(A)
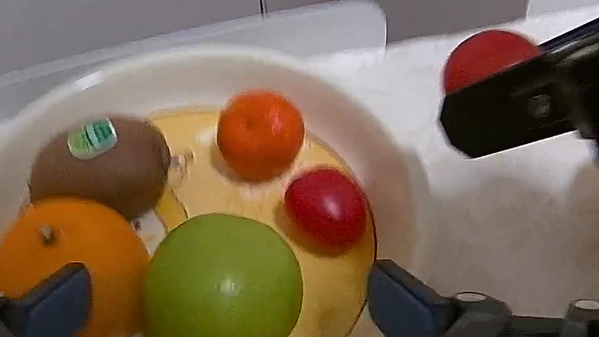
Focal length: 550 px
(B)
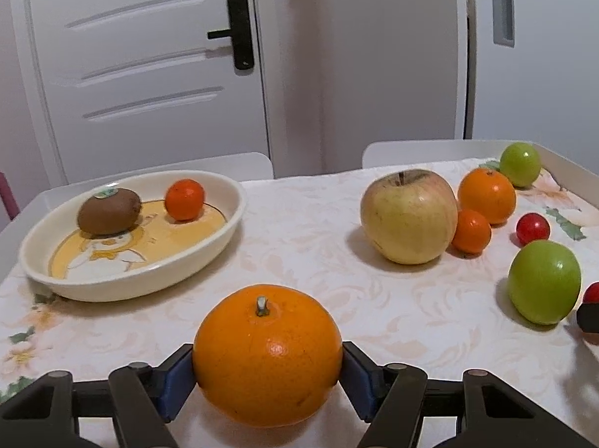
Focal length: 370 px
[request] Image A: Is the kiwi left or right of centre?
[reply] Left
